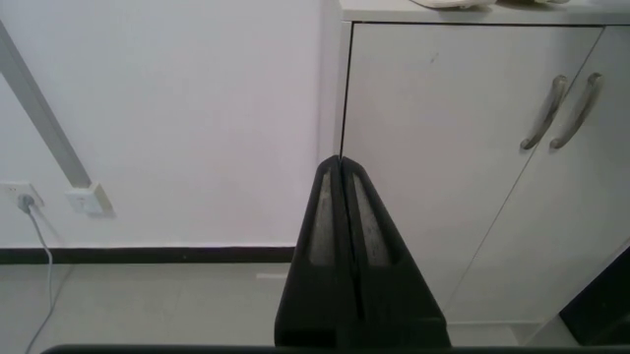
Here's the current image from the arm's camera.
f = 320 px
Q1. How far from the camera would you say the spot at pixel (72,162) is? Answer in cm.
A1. 75.1 cm

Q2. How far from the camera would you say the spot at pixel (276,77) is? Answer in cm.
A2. 65.6 cm

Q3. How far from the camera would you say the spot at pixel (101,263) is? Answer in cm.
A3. 97.4 cm

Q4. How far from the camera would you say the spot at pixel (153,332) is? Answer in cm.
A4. 85.6 cm

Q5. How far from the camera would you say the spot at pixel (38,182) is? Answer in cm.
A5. 79.4 cm

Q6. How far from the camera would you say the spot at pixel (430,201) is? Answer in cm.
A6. 48.7 cm

